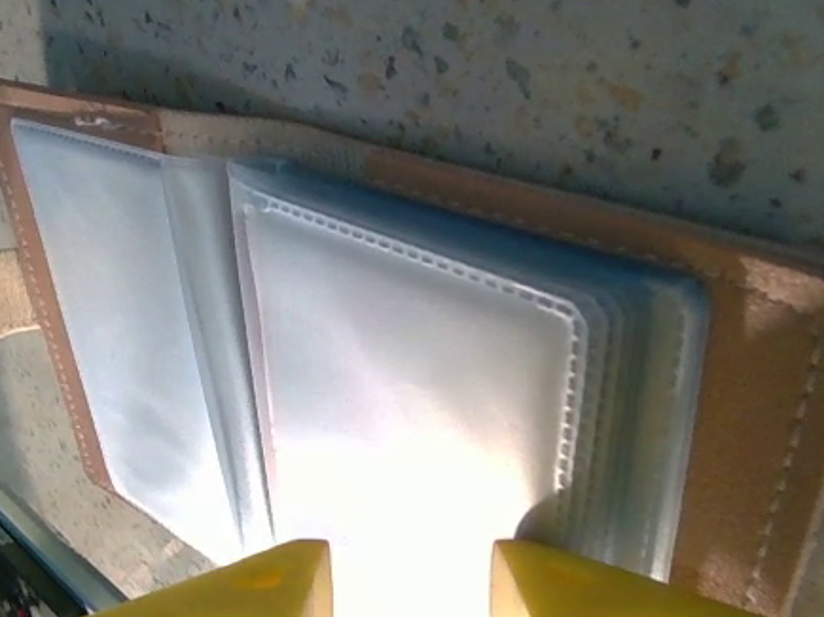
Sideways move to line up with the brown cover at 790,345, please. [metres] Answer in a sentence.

The lateral move that lines the hand up with the brown cover at 790,345 is 0.034 m right.

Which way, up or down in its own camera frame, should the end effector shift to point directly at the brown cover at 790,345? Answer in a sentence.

As shown by the wrist cam, the gripper reaches the brown cover at 790,345 in aim by moving up.

